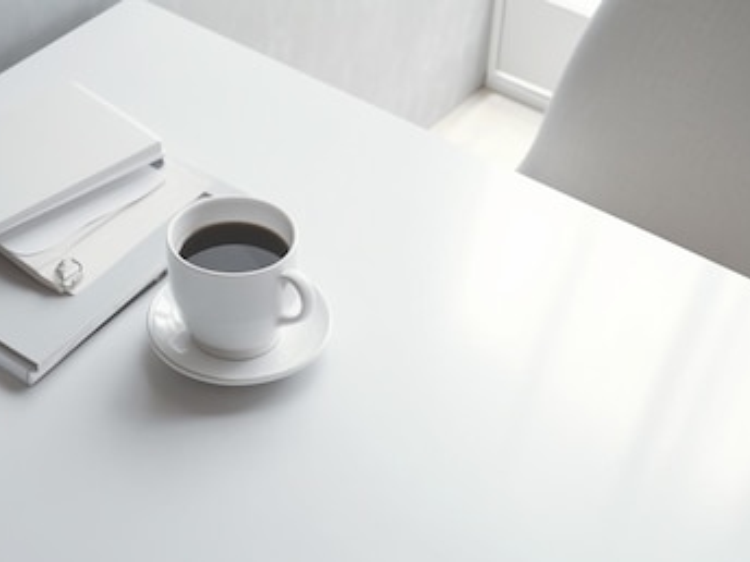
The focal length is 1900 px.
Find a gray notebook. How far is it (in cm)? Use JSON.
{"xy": [9, 292], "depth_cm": 138.5}
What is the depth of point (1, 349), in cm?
135.6
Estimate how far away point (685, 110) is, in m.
1.581
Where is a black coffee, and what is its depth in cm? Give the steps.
Location: (234, 247)
Edges: (179, 249), (288, 247)
Size in the image = √((288 - 179)² + (249 - 247)²) = 109 px
Actual size ≈ 7.7 cm
Depth = focal length × actual size / size in the image = 1900 × 7.7 / 109 = 134.2 cm
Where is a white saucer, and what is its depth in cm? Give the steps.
Location: (230, 371)
Edges: (149, 338), (319, 351)
Size in the image = √((319 - 149)² + (351 - 338)²) = 170 px
Actual size ≈ 12.2 cm
Depth = focal length × actual size / size in the image = 1900 × 12.2 / 170 = 136.4 cm
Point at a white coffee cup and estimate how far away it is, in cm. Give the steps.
Location: (236, 275)
Edges: (214, 197), (258, 353)
Size in the image = √((258 - 214)² + (353 - 197)²) = 162 px
Actual size ≈ 11.4 cm
Depth = focal length × actual size / size in the image = 1900 × 11.4 / 162 = 133.7 cm
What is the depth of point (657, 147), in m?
1.612
